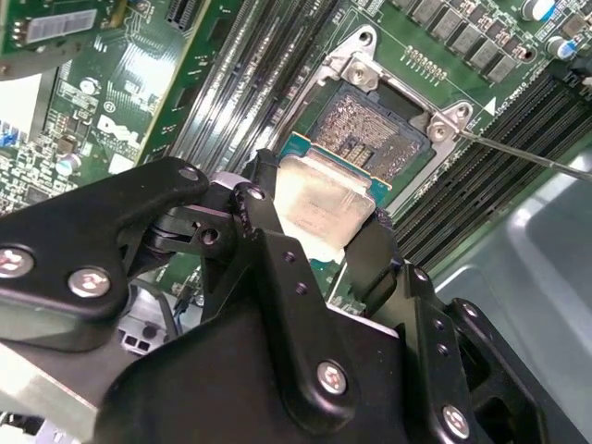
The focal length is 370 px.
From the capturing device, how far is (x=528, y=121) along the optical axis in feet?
0.545

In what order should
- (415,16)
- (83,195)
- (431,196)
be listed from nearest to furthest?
1. (83,195)
2. (415,16)
3. (431,196)

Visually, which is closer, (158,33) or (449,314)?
(449,314)

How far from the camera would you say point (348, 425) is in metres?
0.062

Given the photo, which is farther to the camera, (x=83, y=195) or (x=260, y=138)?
(x=260, y=138)

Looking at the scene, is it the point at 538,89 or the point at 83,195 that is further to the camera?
the point at 538,89

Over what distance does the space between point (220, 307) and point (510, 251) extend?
161 millimetres

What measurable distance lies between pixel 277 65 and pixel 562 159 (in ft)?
0.473

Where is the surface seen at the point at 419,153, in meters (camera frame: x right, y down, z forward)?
(0.059, -0.032, 0.174)

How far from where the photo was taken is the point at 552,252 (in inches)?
6.68

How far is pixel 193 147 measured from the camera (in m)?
0.178

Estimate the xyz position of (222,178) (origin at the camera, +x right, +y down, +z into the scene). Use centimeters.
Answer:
(-2.4, -1.4, 12.2)

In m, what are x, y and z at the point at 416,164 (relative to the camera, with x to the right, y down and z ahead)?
(0.060, -0.028, 0.180)

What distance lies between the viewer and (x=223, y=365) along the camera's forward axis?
0.062 m

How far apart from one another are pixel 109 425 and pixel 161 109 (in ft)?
0.375

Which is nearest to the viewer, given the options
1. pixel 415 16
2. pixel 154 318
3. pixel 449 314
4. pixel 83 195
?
pixel 83 195

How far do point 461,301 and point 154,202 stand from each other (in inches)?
3.76

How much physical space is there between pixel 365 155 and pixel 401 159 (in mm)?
18

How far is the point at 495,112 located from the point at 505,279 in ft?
0.269

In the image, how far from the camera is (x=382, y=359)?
0.082 m

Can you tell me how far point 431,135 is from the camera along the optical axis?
6.52 inches

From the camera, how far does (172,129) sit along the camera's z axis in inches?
6.33

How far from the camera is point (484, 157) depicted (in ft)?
0.584
